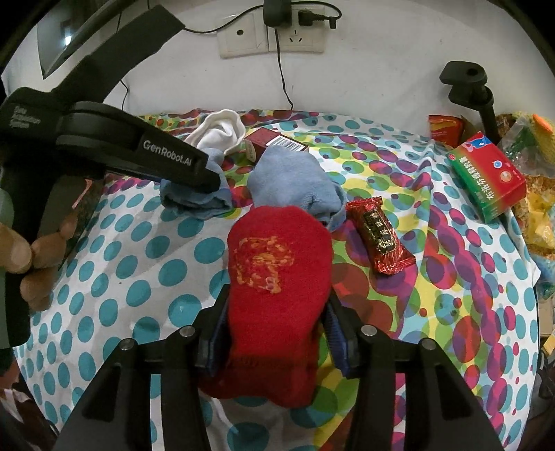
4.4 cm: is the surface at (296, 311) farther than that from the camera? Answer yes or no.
yes
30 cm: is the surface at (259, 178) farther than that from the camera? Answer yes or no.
no
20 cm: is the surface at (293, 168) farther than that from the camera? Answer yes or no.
no
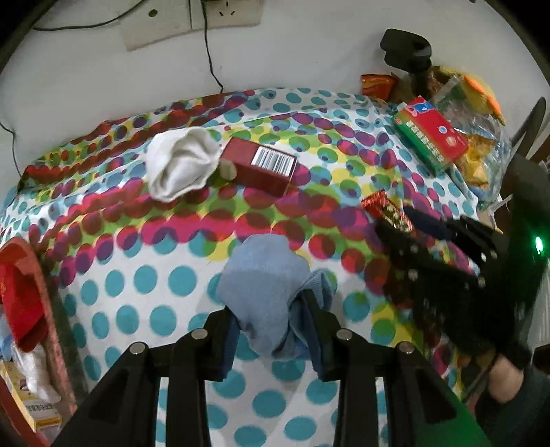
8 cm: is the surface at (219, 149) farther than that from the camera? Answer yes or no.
yes
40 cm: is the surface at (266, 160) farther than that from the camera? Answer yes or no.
no
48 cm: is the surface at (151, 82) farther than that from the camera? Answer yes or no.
no
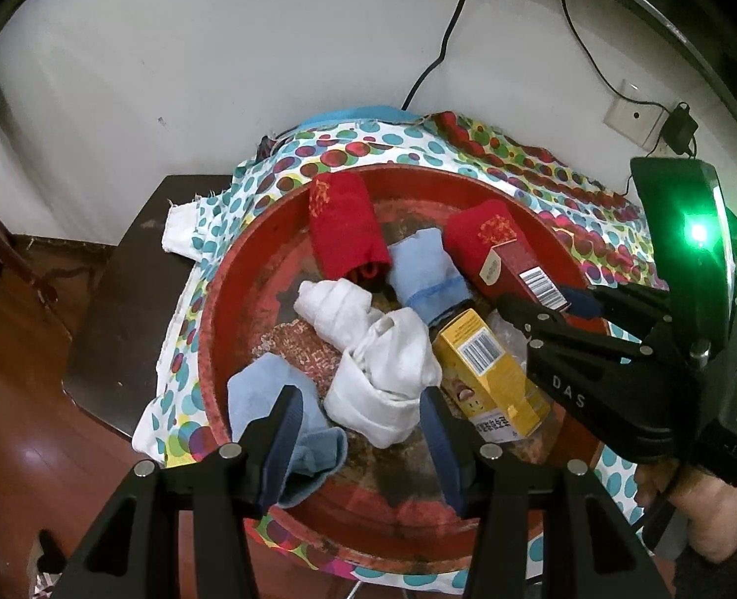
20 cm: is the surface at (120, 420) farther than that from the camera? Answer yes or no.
yes
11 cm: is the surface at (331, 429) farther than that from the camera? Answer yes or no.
yes
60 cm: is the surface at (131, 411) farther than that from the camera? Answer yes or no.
no
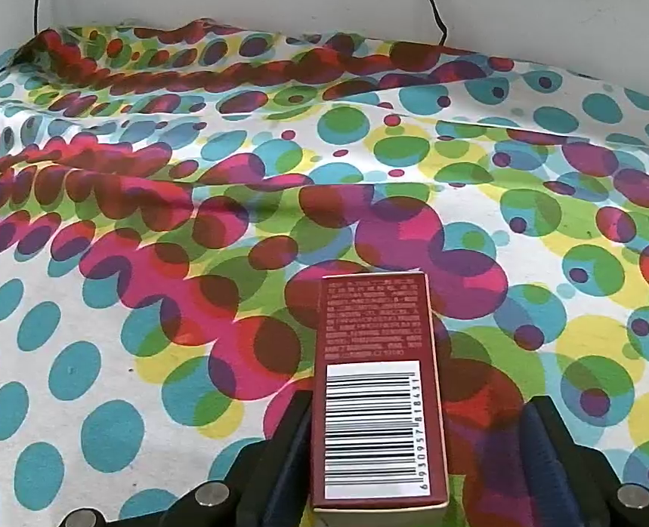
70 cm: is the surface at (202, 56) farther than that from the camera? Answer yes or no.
no
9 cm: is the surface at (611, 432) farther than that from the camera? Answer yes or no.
yes
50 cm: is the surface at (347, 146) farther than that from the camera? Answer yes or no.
no
